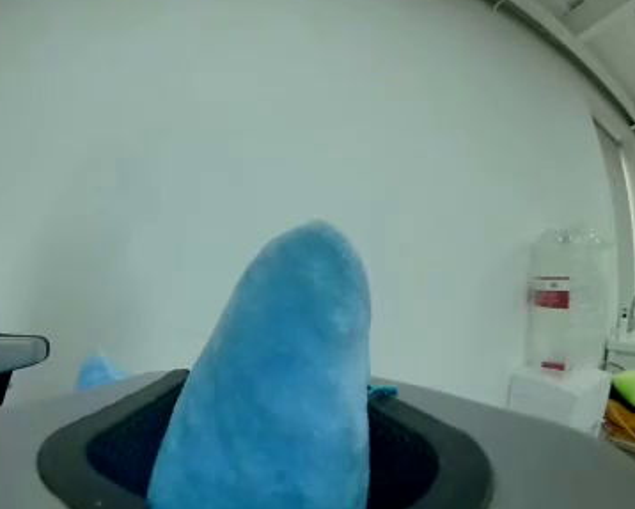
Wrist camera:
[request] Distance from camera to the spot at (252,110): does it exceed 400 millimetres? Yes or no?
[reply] yes
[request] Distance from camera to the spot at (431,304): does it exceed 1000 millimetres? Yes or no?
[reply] no
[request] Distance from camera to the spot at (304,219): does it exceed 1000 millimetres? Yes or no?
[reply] no
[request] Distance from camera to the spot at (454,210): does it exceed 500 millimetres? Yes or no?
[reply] yes
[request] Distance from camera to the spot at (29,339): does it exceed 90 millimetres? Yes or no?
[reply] yes
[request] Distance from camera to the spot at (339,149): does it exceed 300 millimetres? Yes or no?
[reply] yes
